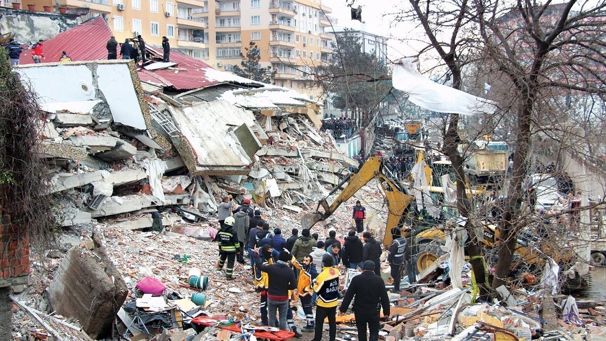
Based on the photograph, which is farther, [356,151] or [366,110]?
[356,151]

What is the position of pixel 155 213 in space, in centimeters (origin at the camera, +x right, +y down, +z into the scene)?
(-366, 107, 1445)

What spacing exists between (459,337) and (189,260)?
21.5 ft

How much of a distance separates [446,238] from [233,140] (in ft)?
31.4

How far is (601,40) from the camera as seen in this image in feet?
24.3

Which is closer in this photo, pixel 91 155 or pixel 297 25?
pixel 91 155

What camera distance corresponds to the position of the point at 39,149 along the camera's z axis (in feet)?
22.4

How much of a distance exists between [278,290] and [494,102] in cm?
418

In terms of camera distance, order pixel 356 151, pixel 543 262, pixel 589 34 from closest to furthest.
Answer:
pixel 589 34 → pixel 543 262 → pixel 356 151

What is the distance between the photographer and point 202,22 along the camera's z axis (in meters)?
50.8

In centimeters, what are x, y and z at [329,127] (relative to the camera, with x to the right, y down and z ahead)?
(172, -288, 3844)

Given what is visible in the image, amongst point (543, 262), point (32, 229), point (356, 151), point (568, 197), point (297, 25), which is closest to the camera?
point (32, 229)

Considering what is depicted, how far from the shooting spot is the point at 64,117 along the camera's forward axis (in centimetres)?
1392

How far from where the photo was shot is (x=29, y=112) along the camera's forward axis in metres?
6.27

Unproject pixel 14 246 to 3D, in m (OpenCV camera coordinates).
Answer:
(-3.25, 0.85, 6.55)

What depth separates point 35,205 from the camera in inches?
258

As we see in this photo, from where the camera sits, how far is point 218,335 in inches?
332

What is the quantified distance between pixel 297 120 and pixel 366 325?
17585mm

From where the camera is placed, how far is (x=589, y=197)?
867 centimetres

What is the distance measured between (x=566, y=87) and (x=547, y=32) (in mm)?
884

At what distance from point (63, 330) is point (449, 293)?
6064 mm

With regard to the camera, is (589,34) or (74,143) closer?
(589,34)

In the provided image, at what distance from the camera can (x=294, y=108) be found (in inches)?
960
